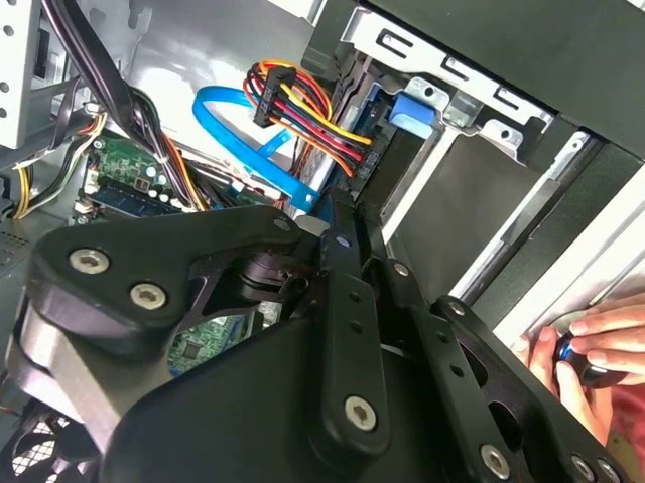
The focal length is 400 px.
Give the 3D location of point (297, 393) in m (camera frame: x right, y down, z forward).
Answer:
(-0.004, 0.027, 0.069)

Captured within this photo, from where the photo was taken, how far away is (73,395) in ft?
0.215

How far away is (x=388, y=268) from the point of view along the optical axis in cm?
12.3

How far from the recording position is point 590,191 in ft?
0.500

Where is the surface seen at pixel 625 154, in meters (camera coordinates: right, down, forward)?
(0.112, -0.031, 0.145)

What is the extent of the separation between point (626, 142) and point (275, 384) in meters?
0.152

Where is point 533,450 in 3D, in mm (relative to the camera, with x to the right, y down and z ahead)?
(45, 45, 84)

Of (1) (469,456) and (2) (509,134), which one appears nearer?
(1) (469,456)

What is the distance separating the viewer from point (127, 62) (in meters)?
0.235

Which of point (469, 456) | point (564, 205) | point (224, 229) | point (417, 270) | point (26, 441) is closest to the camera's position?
point (469, 456)

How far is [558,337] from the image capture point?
40.1cm

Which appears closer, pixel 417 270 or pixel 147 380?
pixel 147 380

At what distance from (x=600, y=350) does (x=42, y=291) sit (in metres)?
0.437

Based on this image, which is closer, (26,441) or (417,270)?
(417,270)

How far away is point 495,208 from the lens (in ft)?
0.659

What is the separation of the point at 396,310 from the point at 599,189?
105mm

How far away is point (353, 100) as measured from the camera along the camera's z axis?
0.169m

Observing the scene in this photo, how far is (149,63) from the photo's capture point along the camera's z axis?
290mm

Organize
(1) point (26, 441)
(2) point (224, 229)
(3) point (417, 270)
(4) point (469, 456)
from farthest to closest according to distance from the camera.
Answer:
(1) point (26, 441) → (3) point (417, 270) → (2) point (224, 229) → (4) point (469, 456)

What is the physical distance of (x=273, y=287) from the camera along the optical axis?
0.112 meters

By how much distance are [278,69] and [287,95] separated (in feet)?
0.033

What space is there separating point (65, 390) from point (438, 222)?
0.237m
